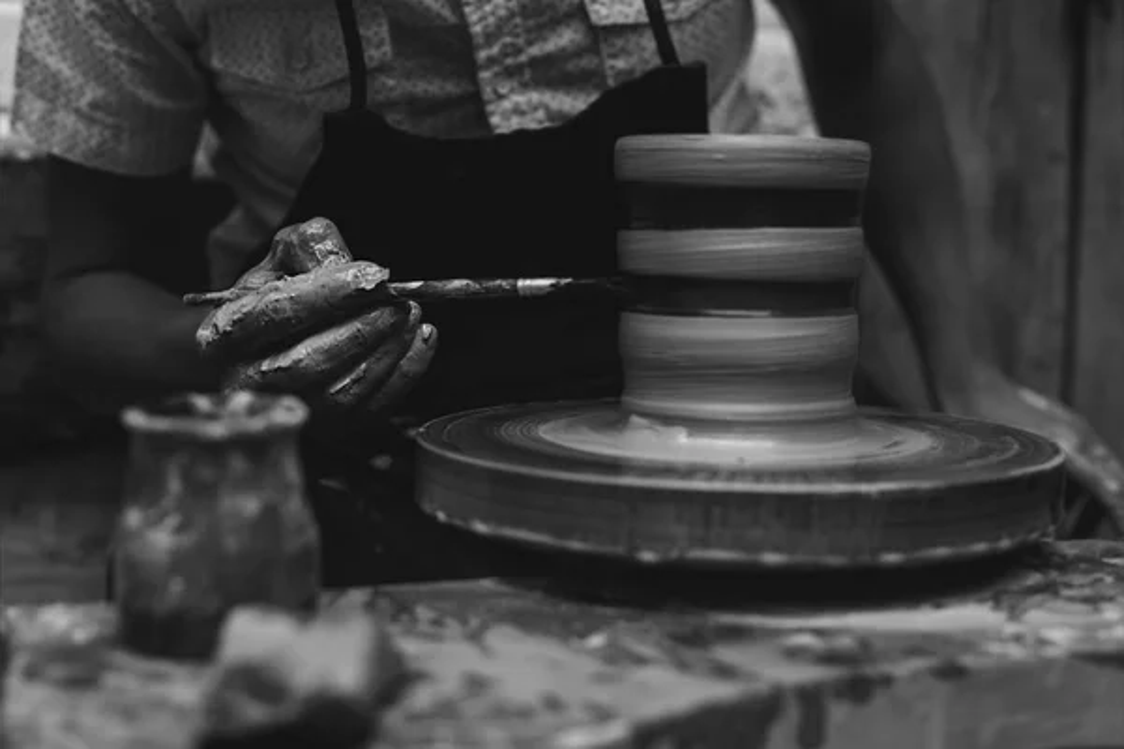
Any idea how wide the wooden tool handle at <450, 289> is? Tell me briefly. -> Maybe 0.3 in.
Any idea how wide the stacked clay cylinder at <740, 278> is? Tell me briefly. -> Maybe 5.1 in.
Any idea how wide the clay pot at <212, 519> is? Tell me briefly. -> Maybe 3.0 in.
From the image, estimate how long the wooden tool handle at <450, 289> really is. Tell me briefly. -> around 8.1 in
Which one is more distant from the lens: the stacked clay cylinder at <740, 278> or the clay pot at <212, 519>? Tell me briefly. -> The stacked clay cylinder.
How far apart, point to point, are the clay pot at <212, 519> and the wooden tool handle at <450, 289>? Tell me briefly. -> Around 9.3 in.
